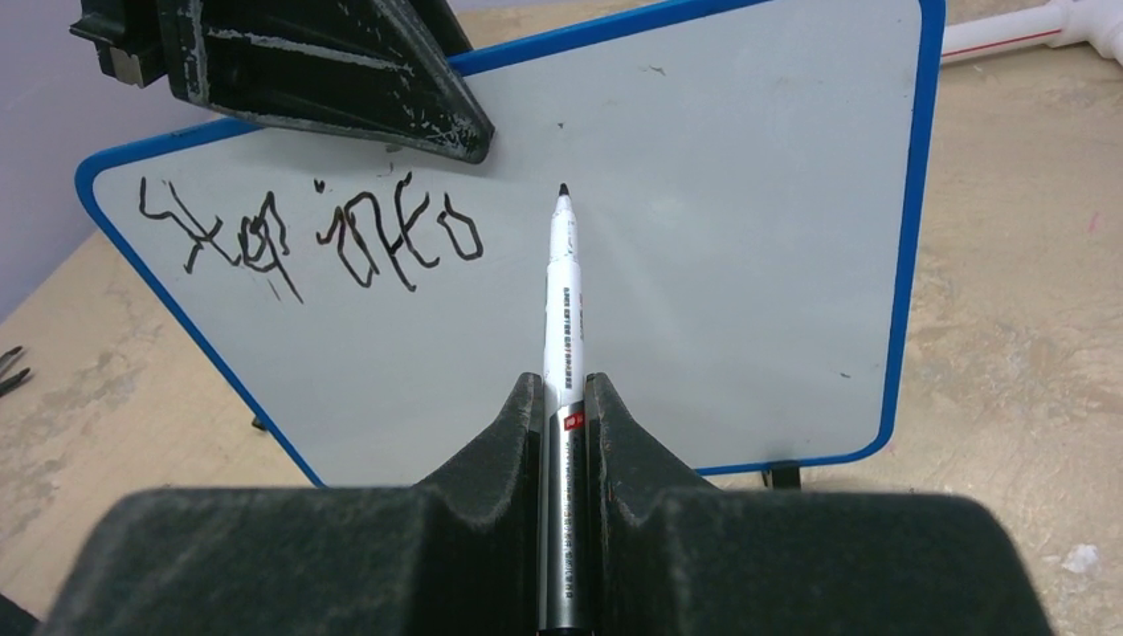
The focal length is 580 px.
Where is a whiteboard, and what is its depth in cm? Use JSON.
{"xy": [723, 118], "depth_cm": 17.0}
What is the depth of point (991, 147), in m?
0.381
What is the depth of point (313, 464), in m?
0.301
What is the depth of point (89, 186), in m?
0.210
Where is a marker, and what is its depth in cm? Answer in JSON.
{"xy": [563, 480], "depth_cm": 10.8}
